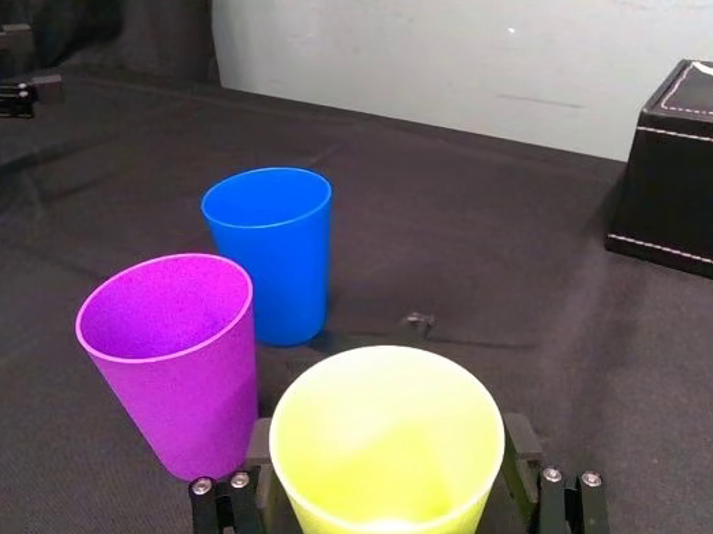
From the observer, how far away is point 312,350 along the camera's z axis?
0.292 m

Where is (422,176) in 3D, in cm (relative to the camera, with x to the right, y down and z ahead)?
(5.6, -7.7, 45.9)

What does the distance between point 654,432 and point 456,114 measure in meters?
0.663

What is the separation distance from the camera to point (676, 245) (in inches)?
12.88

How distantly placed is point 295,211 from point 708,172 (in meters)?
0.231

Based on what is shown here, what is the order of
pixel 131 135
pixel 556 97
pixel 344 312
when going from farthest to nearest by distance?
pixel 556 97 > pixel 131 135 > pixel 344 312

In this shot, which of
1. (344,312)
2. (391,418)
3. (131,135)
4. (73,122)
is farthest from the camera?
(73,122)

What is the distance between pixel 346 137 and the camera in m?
0.536

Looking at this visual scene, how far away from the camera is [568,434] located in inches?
9.47

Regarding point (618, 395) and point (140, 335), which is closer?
point (140, 335)

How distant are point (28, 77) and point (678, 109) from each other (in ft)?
2.781

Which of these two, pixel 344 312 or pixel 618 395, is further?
pixel 344 312

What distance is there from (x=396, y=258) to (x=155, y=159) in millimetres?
289

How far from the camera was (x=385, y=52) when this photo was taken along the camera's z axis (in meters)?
0.842

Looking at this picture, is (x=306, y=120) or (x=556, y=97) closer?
(x=306, y=120)

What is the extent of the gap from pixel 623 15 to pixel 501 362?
0.552m

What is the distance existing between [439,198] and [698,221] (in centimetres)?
17.8

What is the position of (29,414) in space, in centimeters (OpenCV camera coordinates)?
(-16.1, 7.3, 26.4)

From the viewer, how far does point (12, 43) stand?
0.414m

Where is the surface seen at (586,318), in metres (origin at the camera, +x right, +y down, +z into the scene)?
(0.130, 0.029, 0.302)

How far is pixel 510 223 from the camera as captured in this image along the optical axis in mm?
389

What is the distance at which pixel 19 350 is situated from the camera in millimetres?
303

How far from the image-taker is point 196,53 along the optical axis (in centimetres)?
85.7
